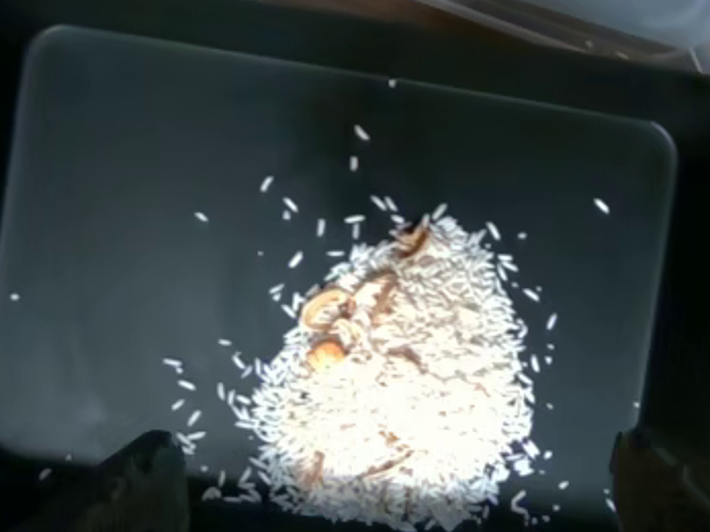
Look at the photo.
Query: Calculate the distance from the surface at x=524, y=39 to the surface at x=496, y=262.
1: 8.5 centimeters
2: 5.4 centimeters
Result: 1
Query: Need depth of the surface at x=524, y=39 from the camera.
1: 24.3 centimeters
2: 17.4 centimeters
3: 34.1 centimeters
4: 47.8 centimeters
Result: 1
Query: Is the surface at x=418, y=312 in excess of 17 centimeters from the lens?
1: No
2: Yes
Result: 2
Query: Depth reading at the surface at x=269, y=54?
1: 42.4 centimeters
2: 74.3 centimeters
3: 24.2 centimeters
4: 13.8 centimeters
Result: 3
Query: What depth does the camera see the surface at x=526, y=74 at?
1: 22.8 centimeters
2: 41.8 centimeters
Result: 1
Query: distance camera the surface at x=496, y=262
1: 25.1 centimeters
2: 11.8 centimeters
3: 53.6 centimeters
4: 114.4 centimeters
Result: 1
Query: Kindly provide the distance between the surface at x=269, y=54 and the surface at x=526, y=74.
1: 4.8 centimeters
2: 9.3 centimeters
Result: 2
